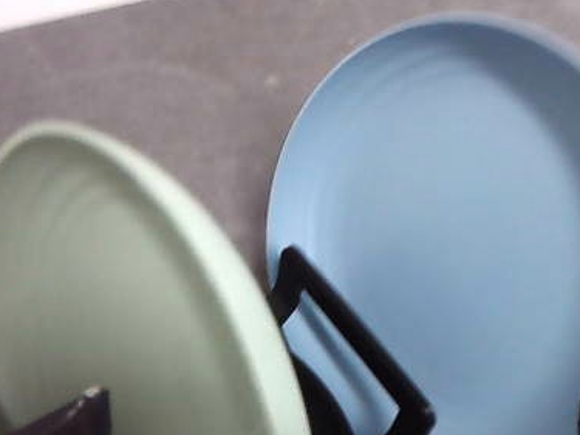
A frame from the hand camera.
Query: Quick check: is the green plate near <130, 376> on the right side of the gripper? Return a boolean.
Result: False
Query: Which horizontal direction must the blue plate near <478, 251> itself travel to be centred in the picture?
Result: Left.
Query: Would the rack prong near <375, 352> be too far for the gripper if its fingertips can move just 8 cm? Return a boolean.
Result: True
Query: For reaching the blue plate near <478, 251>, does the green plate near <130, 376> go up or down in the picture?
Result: Up.
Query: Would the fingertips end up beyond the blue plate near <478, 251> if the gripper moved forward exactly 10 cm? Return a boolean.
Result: False
